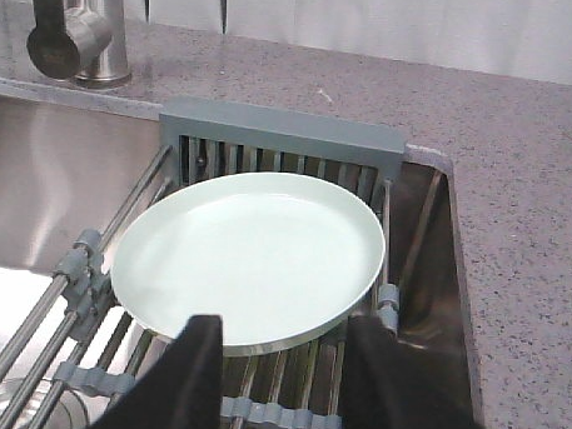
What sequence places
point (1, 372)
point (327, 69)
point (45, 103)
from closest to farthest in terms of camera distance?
point (1, 372)
point (45, 103)
point (327, 69)

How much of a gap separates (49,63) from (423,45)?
350 millimetres

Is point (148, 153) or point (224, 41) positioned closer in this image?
point (148, 153)

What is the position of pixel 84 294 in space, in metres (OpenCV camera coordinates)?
(-0.119, 0.047, 0.367)

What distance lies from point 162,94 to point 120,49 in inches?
1.94

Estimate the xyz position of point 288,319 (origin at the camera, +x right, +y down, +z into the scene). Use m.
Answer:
(0.002, 0.065, 0.381)

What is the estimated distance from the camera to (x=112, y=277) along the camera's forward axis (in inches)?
15.43

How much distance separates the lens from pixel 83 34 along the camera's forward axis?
46.1cm

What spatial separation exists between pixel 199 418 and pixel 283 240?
1.185ft

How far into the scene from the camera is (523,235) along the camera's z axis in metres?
0.39

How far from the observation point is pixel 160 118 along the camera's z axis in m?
0.49

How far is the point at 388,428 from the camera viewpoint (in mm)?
84

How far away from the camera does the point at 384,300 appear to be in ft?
1.15

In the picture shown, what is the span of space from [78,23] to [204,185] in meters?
0.15

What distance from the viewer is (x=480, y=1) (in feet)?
1.91

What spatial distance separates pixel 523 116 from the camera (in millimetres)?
540

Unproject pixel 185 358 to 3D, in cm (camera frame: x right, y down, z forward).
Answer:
(-1.5, 2.2, 9.6)

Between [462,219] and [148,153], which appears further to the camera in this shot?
[148,153]

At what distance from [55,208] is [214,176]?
0.16 metres

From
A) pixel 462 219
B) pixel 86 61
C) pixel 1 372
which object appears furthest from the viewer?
pixel 86 61

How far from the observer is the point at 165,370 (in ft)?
0.30

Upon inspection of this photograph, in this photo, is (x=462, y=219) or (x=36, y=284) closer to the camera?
(x=462, y=219)

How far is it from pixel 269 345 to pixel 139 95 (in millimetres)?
263
